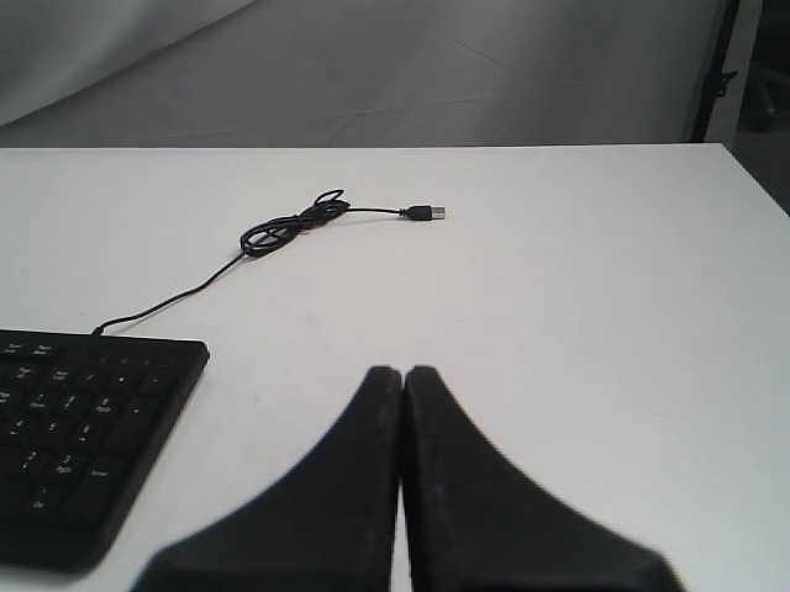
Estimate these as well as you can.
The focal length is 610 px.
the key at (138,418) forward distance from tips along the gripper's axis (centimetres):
18
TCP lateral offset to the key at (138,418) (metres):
left 0.14
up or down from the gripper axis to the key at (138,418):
down
